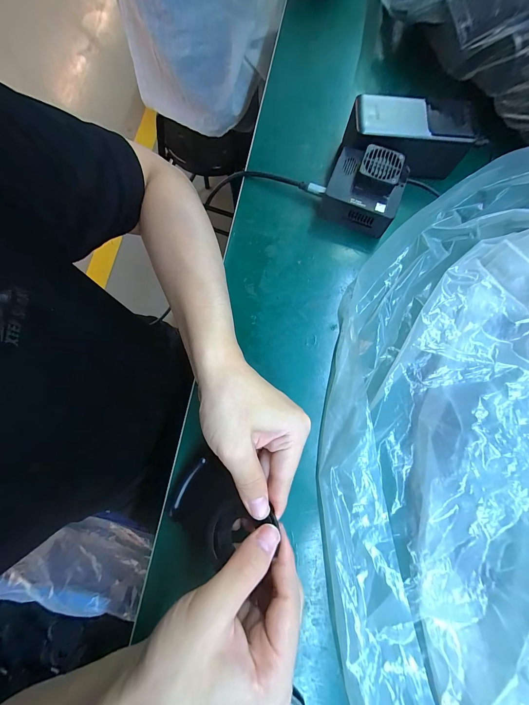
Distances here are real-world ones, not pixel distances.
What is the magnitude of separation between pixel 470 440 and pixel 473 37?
0.449m

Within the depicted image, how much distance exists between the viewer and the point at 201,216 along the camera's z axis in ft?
0.862

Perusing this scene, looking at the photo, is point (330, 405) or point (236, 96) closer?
point (330, 405)

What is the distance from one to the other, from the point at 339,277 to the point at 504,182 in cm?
17.4

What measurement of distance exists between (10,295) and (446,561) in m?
0.370

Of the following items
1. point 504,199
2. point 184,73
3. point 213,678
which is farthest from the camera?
point 184,73

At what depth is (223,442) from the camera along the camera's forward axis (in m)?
0.177

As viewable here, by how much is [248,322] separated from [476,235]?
24.0cm

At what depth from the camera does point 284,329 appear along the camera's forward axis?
0.283m

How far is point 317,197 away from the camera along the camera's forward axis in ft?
1.044

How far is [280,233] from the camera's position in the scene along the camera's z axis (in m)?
0.310

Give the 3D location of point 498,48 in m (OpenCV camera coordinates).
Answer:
(0.259, -0.336, 0.300)

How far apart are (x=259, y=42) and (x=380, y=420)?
843mm

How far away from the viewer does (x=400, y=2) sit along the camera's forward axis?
0.373 metres

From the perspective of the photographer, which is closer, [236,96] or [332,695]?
[332,695]

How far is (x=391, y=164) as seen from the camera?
282mm

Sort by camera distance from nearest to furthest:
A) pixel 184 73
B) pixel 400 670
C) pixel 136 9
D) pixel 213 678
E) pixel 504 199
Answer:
pixel 213 678 < pixel 400 670 < pixel 504 199 < pixel 136 9 < pixel 184 73

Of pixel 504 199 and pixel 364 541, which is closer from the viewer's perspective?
pixel 364 541

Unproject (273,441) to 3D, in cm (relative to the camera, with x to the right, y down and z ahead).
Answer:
(0.6, 6.3, 19.3)

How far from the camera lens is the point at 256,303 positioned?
288 mm

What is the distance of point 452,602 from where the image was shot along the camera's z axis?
20.9 centimetres

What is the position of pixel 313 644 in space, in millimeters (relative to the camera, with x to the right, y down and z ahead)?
(40, 237, 220)

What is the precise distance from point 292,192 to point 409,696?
1.505 ft
